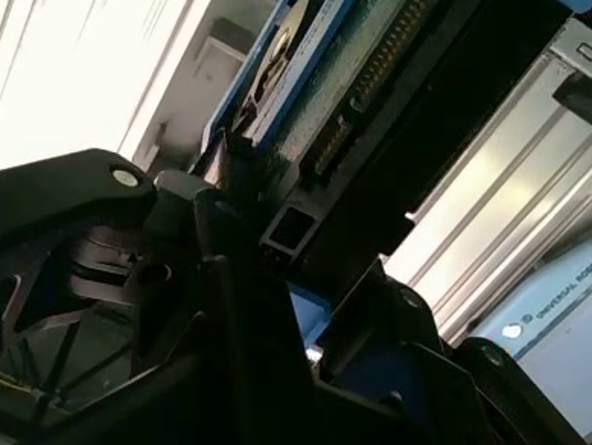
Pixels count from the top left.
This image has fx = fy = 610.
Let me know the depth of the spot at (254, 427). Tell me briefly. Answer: 69 millimetres from the camera.
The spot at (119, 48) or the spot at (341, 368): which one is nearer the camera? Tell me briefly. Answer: The spot at (341, 368), it seems.
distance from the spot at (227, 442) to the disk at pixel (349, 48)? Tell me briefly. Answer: Roughly 78 millimetres in a straight line.
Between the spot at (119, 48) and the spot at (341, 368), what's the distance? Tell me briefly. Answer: It comes to 405 millimetres.
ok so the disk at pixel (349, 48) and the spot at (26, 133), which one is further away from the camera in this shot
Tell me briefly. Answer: It would be the spot at (26, 133).
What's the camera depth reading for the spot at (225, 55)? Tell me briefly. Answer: 451 millimetres from the camera.
